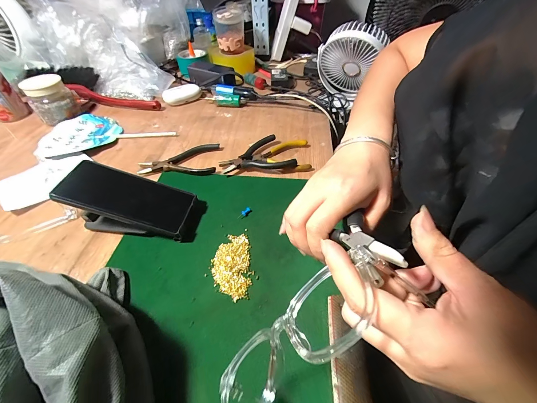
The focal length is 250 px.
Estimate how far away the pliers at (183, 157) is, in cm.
45.3
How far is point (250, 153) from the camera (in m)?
0.430
